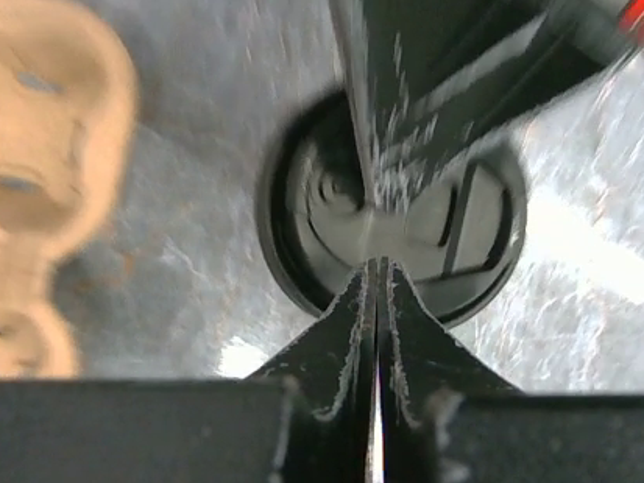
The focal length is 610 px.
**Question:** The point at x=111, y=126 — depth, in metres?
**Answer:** Depth: 0.241 metres.

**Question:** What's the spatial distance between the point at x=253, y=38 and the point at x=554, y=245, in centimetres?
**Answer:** roughly 17.6 centimetres

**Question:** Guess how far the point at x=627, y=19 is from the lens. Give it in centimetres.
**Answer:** Somewhere near 10.3 centimetres.

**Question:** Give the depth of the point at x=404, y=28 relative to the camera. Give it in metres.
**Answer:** Its depth is about 0.125 metres.

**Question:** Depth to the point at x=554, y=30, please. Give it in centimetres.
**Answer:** Maybe 12.3 centimetres.

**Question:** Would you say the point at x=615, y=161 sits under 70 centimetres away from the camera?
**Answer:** Yep.

